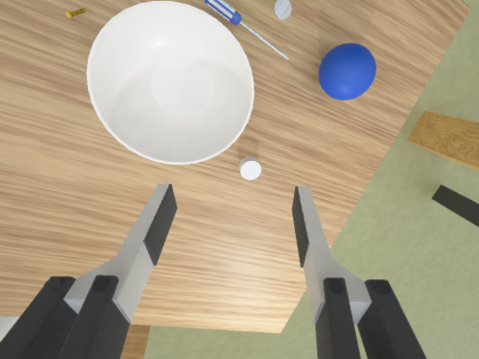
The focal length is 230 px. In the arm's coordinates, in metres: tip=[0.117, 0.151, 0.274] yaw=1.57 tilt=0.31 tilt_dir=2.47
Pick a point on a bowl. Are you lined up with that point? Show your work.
Bowl: at (170, 82)
Where the gripper would land: (218, 118)
Error right in the picture ≈ -0.054 m
Error up in the picture ≈ 0.042 m
Picture right, in the arm's axes = (cos(yaw), sin(yaw)) = (cos(1.57), sin(1.57)) = (0.001, 1.000)
Picture up, in the arm's axes = (-sin(yaw), cos(yaw)) = (-1.000, 0.001)
Move = error right × picture right + error up × picture up = -0.054 × (0.001, 1.000) + 0.042 × (-1.000, 0.001) = (-0.042, -0.054) m
Target = tip + move = (0.117, 0.151) + (-0.042, -0.054) = (0.075, 0.097) m
Length of the move = √((-0.042)² + (-0.054)²) = 0.068 m
Lined up (within 0.02 m)? 0.068 ≥ 0.02, so no
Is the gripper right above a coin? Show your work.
Coin: at (282, 8)
Where the gripper would land: (218, 118)
Error right in the picture ≈ 0.081 m
Error up in the picture ≈ 0.128 m
Picture right, in the arm's axes = (cos(yaw), sin(yaw)) = (cos(1.57), sin(1.57)) = (0.001, 1.000)
Picture up, in the arm's axes = (-sin(yaw), cos(yaw)) = (-1.000, 0.001)
Move = error right × picture right + error up × picture up = 0.081 × (0.001, 1.000) + 0.128 × (-1.000, 0.001) = (-0.128, 0.081) m
Target = tip + move = (0.117, 0.151) + (-0.128, 0.081) = (-0.011, 0.232) m
Length of the move = √((-0.128)² + 0.081²) = 0.151 m
Lined up (within 0.02 m)? 0.151 ≥ 0.02, so no
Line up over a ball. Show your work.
Ball: at (347, 71)
Where the gripper would land: (218, 118)
Error right in the picture ≈ 0.141 m
Error up in the picture ≈ 0.060 m
Picture right, in the arm's axes = (cos(yaw), sin(yaw)) = (cos(1.57), sin(1.57)) = (0.001, 1.000)
Picture up, in the arm's axes = (-sin(yaw), cos(yaw)) = (-1.000, 0.001)
Move = error right × picture right + error up × picture up = 0.141 × (0.001, 1.000) + 0.060 × (-1.000, 0.001) = (-0.060, 0.141) m
Target = tip + move = (0.117, 0.151) + (-0.060, 0.141) = (0.057, 0.292) m
Length of the move = √((-0.060)² + 0.141²) = 0.153 m
Lined up to begin with (within 0.02 m)? 0.153 ≥ 0.02, so no
